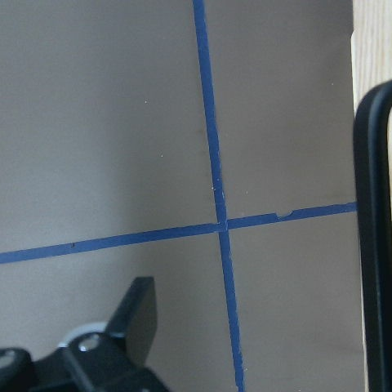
how should the end effector move to reach the handle bar located at (374, 245), relative to itself
Measure in cm. Round it. Say it as you would aloud.
Answer: Four centimetres to the right, three centimetres up and two centimetres back
